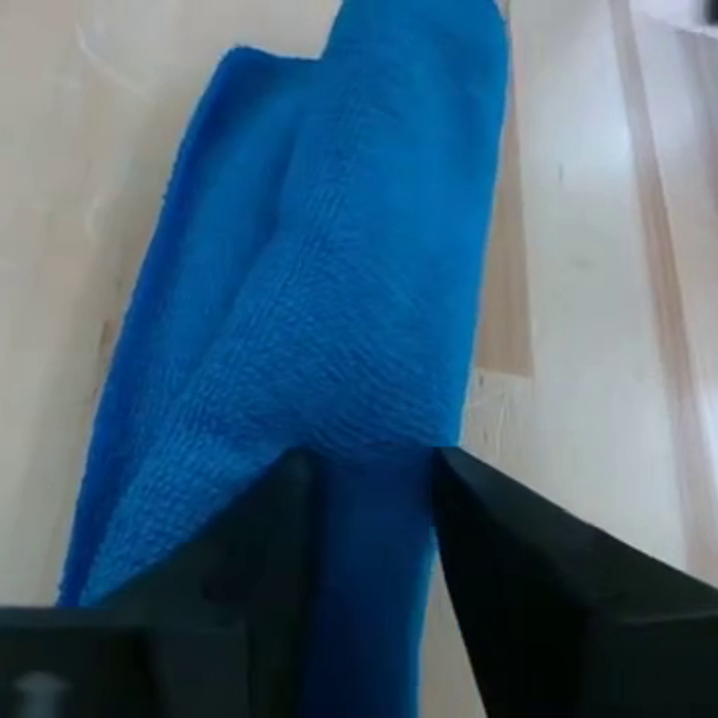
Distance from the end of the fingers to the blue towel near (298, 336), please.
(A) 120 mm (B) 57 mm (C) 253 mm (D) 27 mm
D
